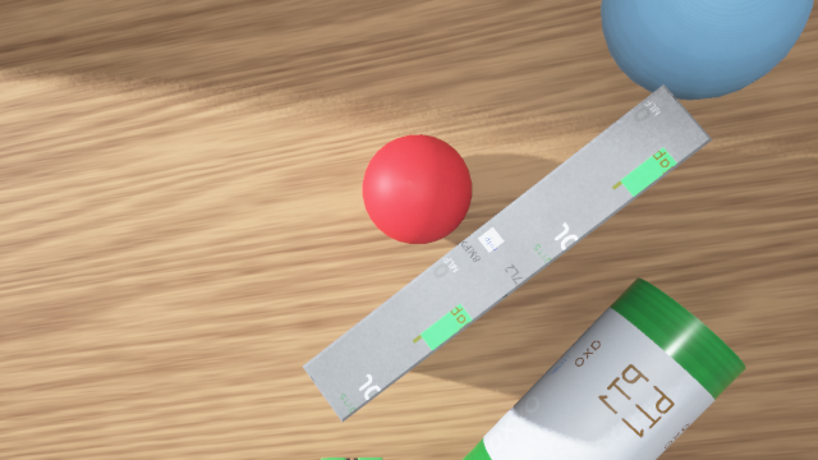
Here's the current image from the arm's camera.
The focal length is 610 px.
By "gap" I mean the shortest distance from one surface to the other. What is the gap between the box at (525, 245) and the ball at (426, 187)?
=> 0.9 centimeters
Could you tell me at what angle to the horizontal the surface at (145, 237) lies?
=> 0°
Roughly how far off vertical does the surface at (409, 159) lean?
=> 64°
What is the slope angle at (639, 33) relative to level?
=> 63°
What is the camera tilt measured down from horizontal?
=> 81°
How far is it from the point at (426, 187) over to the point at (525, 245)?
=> 5.9 centimeters
